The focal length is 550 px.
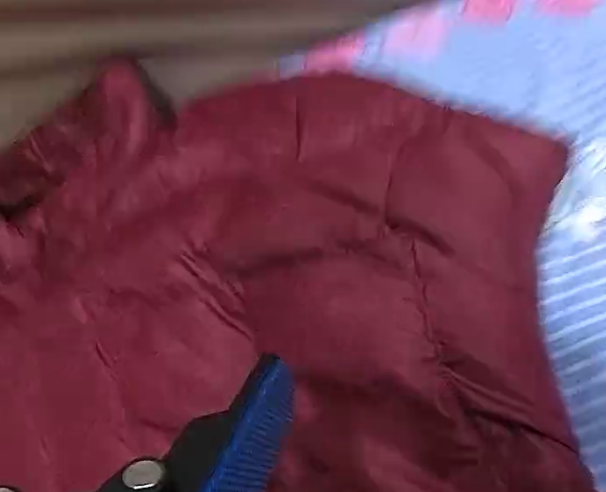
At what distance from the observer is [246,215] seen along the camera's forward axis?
0.864ft

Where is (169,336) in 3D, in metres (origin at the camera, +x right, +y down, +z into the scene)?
(-0.068, 0.044, 0.263)

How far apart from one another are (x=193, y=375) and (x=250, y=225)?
0.075 meters

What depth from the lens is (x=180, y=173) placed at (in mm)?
303

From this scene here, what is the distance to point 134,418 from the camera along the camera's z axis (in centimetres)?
25.8

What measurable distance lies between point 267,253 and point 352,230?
43 millimetres

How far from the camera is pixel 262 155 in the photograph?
274 mm

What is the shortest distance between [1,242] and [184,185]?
0.194 metres

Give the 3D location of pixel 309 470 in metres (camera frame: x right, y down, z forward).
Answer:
(-0.001, 0.088, 0.202)

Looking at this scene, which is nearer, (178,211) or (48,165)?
(178,211)

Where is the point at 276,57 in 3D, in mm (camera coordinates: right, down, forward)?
(-21, -119, 336)

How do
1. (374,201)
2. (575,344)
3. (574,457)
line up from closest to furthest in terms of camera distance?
(574,457), (575,344), (374,201)

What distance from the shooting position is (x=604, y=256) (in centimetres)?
20.1

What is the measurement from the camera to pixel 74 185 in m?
0.356

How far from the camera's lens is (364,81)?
0.889 ft

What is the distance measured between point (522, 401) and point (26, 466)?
0.295 metres

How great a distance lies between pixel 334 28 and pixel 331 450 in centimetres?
24.2

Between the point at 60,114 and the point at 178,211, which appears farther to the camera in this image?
the point at 60,114

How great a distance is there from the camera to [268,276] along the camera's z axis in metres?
0.243

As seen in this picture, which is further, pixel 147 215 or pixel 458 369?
pixel 147 215

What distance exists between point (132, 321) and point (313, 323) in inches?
4.55

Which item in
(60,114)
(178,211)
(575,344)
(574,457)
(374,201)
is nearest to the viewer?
(574,457)

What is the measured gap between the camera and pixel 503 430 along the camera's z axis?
0.176m
